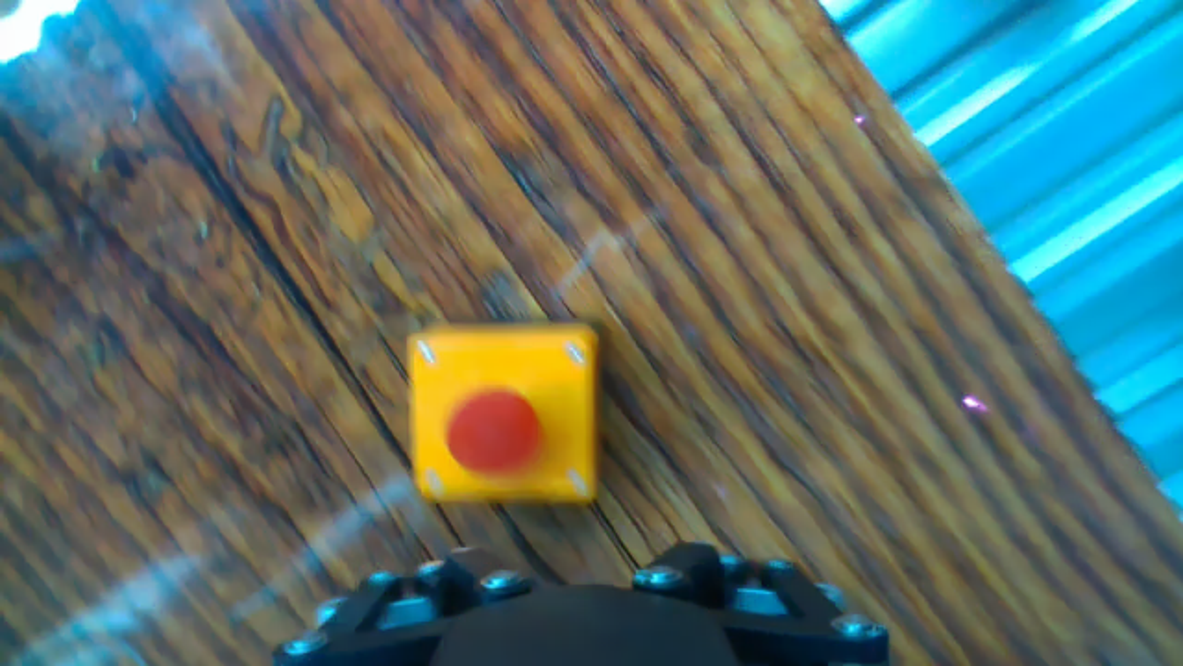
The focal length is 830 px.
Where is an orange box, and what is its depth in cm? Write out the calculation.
Position in the image: (527, 361)
Endpoints: (413, 412), (596, 412)
Span in the image = 596 - 413 = 183 px
Real span ≈ 8.1 cm
Distance = focal length · real span / span in the image = 830 · 8.1 / 183 = 36.7 cm
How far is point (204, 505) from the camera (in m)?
0.45
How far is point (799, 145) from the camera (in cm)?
38.5
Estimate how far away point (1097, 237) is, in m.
0.38
